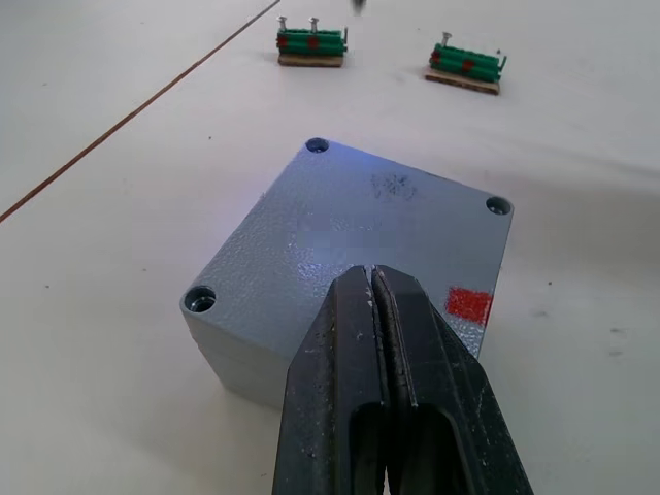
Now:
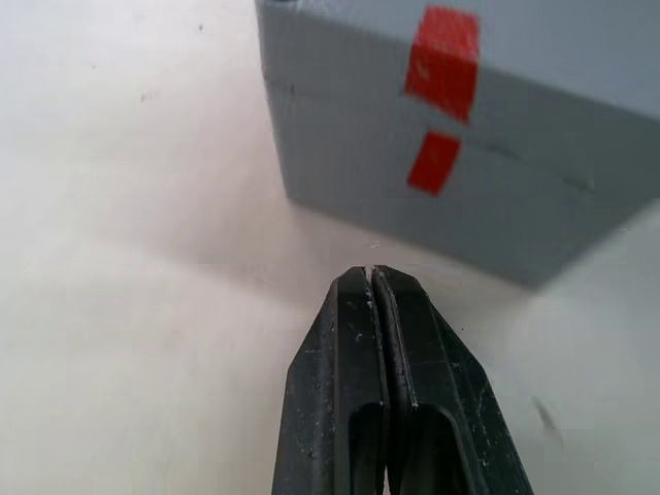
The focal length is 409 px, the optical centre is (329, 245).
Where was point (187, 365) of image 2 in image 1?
out of view
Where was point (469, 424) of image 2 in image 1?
on the gripper
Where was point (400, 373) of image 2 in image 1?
on the gripper
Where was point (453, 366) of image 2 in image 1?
on the gripper
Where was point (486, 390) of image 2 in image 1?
on the gripper
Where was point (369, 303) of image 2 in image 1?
on the gripper
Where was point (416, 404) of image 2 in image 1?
on the gripper
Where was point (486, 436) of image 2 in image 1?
on the gripper
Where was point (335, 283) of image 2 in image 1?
on the gripper
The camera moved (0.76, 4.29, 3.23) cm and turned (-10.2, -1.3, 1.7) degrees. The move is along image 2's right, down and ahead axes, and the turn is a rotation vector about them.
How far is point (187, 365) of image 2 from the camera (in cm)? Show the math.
In image 1: out of view, so can't triangulate
Depth by eye: about 8.9 cm
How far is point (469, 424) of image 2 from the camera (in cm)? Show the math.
In image 1: it moves with the camera, so can't triangulate
Depth by eye: about 5.7 cm
